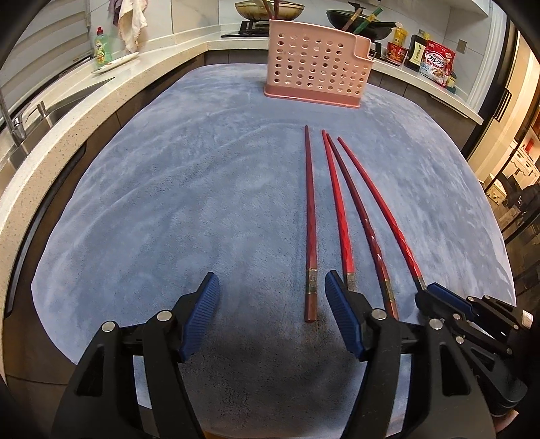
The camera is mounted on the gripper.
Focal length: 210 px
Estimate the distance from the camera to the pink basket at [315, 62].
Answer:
Somewhere near 262 mm.
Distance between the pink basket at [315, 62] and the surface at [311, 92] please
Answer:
Roughly 58 mm in a straight line.
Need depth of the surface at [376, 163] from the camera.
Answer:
237 mm.
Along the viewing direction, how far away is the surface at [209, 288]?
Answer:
Its depth is about 105 mm.
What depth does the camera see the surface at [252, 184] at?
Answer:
About 196 mm from the camera.
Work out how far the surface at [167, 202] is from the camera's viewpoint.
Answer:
Roughly 177 mm from the viewpoint.
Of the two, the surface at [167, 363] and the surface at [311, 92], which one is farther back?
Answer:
The surface at [311, 92] is deeper.
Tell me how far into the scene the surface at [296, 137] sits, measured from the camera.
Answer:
The surface at [296, 137] sits about 247 mm away.
